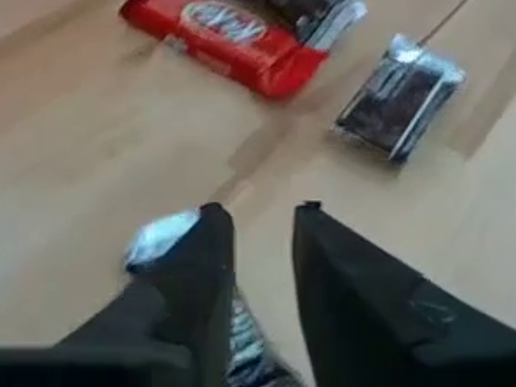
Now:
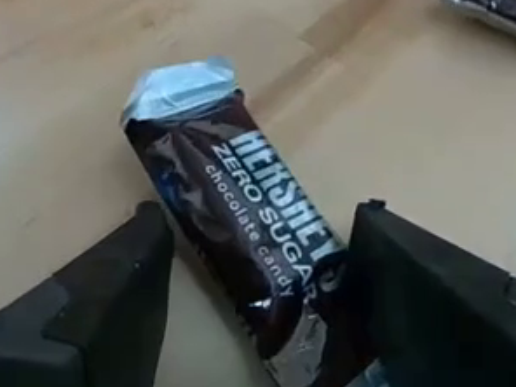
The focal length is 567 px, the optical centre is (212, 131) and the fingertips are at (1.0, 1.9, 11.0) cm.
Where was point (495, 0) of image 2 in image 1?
[368, 131]
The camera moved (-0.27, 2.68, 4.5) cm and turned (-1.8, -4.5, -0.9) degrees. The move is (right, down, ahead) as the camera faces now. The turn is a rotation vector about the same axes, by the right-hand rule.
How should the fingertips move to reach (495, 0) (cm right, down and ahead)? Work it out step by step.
In image 1: (368, 131)
Lens distortion: small
Corrected for the turn = (368, 131) rotated by (1.8, 4.5, 0.9) degrees = (417, 116)
Shift in y = 116 - 0 = 116 px
Pixels from centre = 116 - 131 = -15 px
Depth = (focal length × move down - pixels from centre × move ahead) / shift = (567 × 2.68 - (-15) × 4.5) / 116 = (1519.56 - (-67.5)) / 116 = 1587.06 / 116 = 13.7 cm
Right of the camera = (x - centre x) × depth / focal length = (495 - 212) × 13.7 / 567 = 6.8 cm
Down from the camera = (y - centre y) × depth / focal length = (0 - 131) × 13.7 / 567 = -3.2 cm
Offset = (right, down, depth) - fingertips = (6.8, -3.2, 13.7) - (1.0, 1.9, 11.0) = (5.8, -5.1, 2.7) cm
Is that point where the fingertips would close? no
